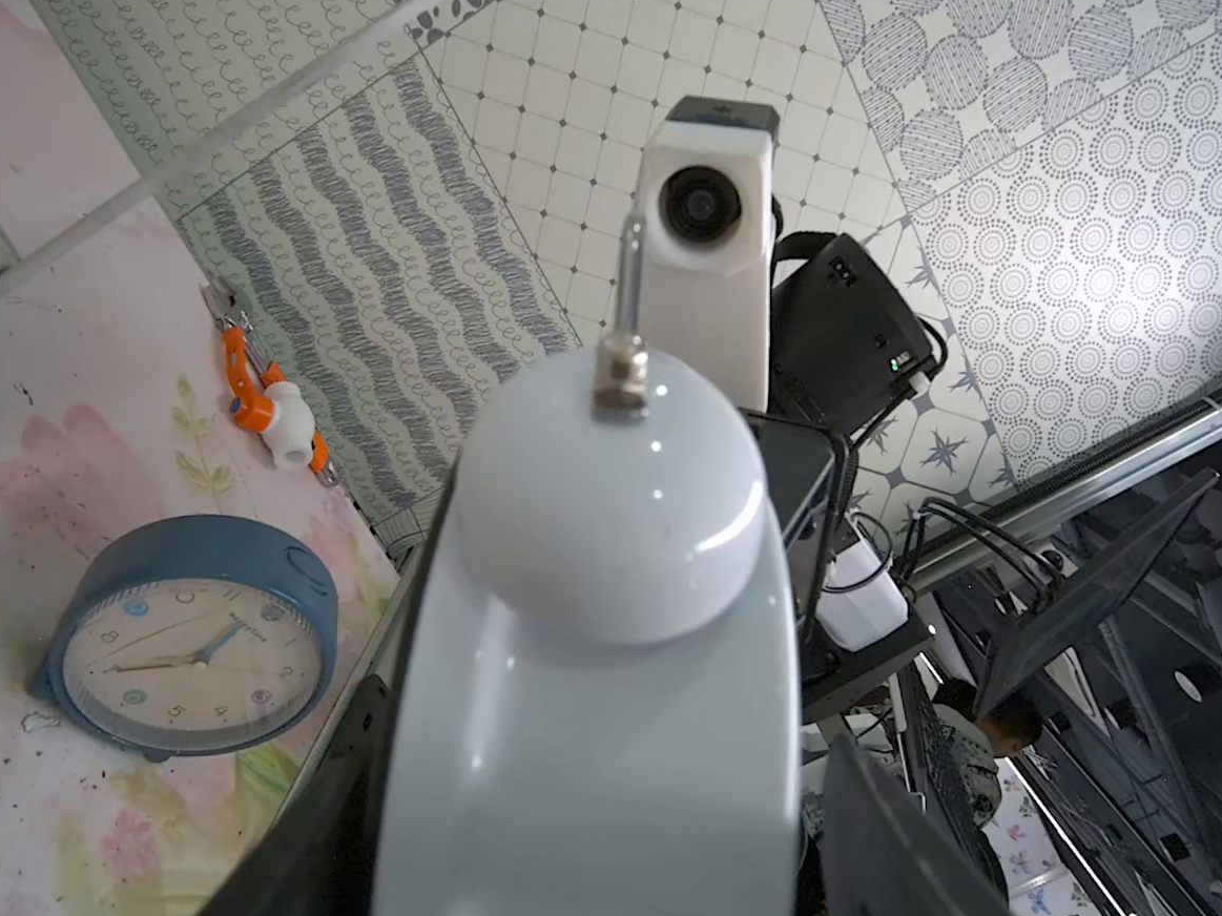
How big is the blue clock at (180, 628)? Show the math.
Actual size: about 12.4 cm
Edge pixels: (80, 583), (325, 693)
Size in pixels = sqrt((325 - 80)^2 + (693 - 583)^2) = 269 px
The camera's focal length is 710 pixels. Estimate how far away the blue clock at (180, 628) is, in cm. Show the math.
Distance from the camera = focal length * actual size / size in pixels = 710 * 12.4 / 269 = 32.7 cm
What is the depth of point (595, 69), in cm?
66.4
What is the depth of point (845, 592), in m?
0.452
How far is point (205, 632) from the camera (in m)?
0.343
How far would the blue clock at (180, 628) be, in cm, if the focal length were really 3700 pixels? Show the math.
Distance from the camera = focal length * actual size / size in pixels = 3700 * 12.4 / 269 = 170.6 cm
